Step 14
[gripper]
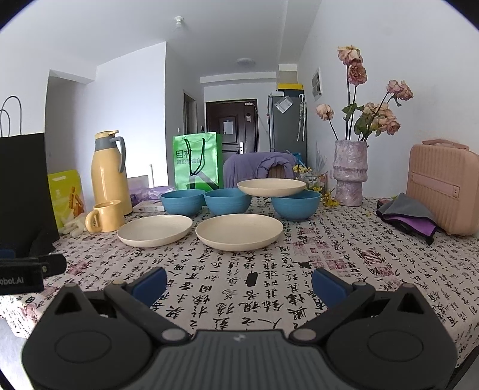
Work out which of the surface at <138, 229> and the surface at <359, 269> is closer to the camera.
The surface at <359, 269>.

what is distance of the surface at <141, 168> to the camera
2.90 m.

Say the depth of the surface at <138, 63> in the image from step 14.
2.44 m.

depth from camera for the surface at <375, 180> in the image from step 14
1.12 m.

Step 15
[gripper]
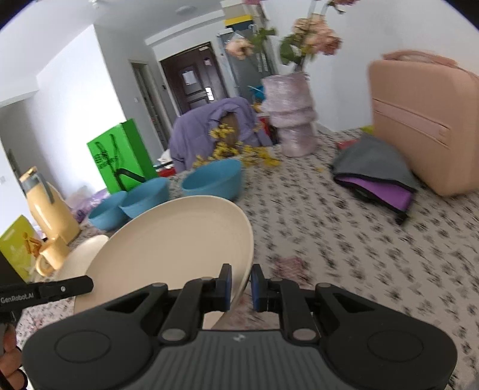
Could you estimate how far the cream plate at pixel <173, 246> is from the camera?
0.20 m.

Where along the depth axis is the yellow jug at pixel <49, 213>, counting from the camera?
0.55 m.

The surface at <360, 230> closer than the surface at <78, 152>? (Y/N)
Y.

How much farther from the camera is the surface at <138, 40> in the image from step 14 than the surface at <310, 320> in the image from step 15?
2.05 m.

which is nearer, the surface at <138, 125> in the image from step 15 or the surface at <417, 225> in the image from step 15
The surface at <417, 225> in the image from step 15.

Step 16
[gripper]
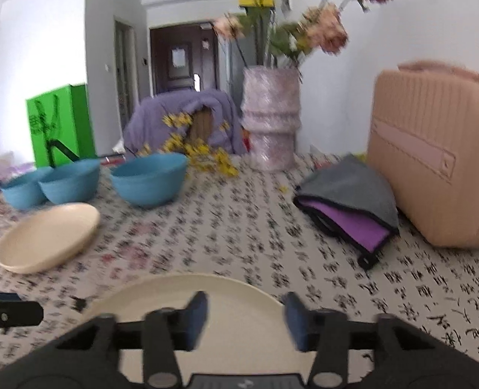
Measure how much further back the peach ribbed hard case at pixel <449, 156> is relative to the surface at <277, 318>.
0.04 m.

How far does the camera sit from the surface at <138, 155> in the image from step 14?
2.85 m.

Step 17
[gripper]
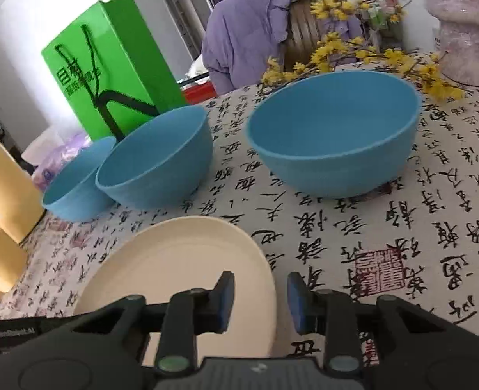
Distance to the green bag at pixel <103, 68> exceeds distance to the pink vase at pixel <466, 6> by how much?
0.18 m.

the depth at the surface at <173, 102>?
0.47 m.

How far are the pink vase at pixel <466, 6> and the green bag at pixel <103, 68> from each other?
0.51 m.

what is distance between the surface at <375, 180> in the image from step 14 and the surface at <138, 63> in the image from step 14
3.33 m.

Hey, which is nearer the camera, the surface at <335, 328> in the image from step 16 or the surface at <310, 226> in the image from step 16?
The surface at <335, 328> in the image from step 16.

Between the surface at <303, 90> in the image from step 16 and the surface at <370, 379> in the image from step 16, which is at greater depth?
The surface at <303, 90> in the image from step 16.

